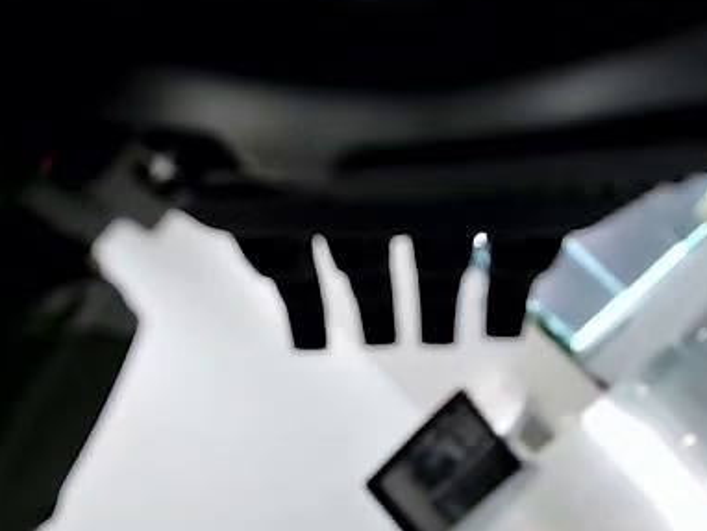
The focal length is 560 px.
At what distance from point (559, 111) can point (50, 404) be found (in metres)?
0.067

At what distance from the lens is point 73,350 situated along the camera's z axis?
0.070 meters

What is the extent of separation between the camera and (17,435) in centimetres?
7.1

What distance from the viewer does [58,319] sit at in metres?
0.068

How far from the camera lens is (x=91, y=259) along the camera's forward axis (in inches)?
3.01

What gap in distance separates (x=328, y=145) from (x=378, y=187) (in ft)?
0.040

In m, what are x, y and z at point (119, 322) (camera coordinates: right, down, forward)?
(-0.029, 0.008, 0.075)

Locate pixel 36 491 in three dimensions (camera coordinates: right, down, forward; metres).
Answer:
(-0.043, 0.031, 0.079)

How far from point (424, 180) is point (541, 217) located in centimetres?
2.1

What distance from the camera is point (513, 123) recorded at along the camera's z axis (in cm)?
5.1

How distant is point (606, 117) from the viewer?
49 mm

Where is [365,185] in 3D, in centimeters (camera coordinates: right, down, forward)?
(0.2, -0.9, 6.6)

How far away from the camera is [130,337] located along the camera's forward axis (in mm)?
79

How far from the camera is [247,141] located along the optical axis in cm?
5.7

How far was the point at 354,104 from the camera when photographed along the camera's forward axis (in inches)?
1.99

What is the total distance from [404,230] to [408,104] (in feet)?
0.110
